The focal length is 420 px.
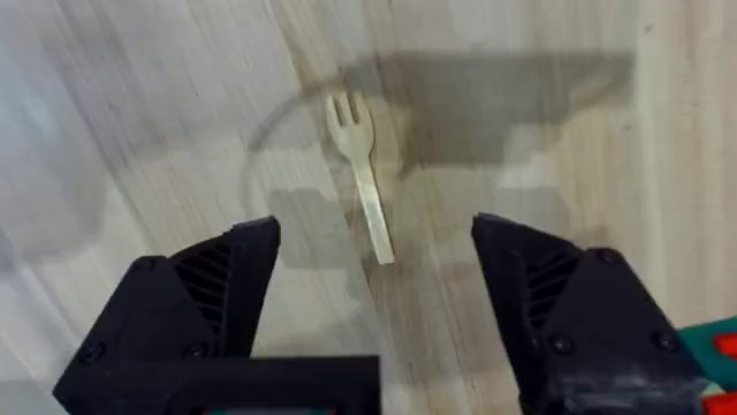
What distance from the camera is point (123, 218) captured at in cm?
28.1

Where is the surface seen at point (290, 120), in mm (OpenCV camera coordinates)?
(-50, -49, 254)

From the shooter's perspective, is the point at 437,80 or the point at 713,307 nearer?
the point at 437,80

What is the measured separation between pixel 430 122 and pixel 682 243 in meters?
0.186

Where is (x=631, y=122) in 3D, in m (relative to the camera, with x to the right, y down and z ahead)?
(0.152, -0.046, 0.249)

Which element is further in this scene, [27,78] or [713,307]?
[713,307]

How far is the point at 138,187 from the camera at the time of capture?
0.896 feet

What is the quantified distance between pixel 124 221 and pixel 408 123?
0.654 ft

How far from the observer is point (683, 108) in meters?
0.245

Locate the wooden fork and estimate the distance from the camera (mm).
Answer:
(363, 173), 258 mm

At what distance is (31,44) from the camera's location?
0.800 feet

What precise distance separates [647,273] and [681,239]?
0.030 meters

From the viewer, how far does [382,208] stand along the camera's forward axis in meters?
0.272

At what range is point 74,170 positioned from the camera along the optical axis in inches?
10.65

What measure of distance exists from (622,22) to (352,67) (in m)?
0.150

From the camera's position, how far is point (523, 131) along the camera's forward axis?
0.829 feet

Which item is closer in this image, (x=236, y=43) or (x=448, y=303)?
(x=236, y=43)

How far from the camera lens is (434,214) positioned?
27.3 cm
